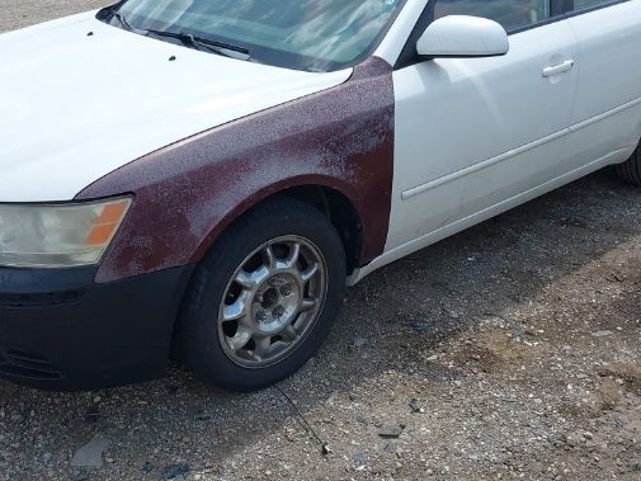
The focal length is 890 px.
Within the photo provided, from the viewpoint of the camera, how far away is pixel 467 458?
3.01 metres

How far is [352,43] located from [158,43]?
81 centimetres

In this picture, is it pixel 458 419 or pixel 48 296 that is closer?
pixel 48 296

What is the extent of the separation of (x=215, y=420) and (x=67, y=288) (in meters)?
0.80

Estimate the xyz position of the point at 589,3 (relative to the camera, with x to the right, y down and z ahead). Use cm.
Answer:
(126, -112, 423)

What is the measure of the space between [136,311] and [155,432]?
21.6 inches

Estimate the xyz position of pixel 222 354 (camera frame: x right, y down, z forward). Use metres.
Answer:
(-0.33, 0.39, 3.03)

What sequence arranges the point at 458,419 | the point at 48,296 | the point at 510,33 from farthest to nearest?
the point at 510,33 > the point at 458,419 > the point at 48,296

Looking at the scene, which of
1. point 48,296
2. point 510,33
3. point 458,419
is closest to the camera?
point 48,296

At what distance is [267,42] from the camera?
3429 millimetres

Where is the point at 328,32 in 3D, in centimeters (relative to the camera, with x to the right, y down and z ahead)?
(3, -80, 341)

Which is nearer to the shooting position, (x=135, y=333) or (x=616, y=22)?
(x=135, y=333)

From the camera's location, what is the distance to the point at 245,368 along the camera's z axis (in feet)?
10.3

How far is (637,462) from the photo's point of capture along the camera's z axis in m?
3.05

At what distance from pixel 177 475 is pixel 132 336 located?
1.56ft

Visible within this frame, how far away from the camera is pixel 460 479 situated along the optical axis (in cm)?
292

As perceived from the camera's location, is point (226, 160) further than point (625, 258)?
No

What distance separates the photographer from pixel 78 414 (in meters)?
3.11

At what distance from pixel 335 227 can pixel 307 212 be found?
0.97 feet

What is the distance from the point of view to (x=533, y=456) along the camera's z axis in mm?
3045

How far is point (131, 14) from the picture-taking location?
3.98 metres

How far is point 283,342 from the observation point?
329 cm

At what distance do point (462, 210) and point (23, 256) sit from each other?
1.92 m
